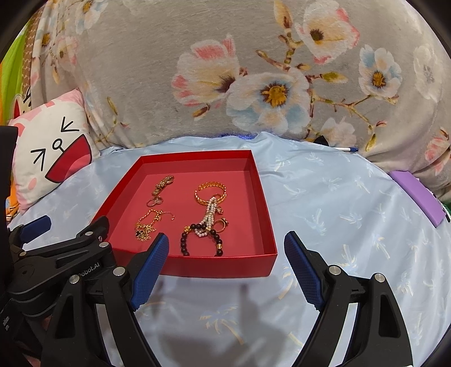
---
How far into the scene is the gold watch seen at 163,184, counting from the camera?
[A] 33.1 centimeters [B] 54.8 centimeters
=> [A]
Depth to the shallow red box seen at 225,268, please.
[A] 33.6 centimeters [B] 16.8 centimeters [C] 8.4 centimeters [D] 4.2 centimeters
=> [B]
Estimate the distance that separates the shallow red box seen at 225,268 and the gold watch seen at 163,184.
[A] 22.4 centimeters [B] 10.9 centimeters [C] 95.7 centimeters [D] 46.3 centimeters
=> [A]
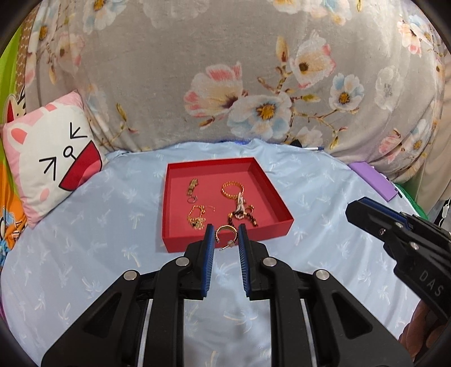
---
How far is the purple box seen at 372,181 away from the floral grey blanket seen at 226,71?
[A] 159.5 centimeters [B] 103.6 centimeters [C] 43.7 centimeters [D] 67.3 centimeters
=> [D]
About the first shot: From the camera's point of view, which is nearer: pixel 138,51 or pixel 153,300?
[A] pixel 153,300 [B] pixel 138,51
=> [A]
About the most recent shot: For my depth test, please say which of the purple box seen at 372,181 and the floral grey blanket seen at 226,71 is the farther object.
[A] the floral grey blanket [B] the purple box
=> [B]
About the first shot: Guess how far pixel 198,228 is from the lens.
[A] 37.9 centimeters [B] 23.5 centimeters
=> [B]
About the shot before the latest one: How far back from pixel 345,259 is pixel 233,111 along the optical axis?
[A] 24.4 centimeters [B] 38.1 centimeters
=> [A]
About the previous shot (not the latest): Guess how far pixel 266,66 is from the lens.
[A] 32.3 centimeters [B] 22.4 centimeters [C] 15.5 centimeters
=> [A]
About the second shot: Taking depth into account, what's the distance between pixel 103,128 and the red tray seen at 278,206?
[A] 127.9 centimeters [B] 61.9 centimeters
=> [B]
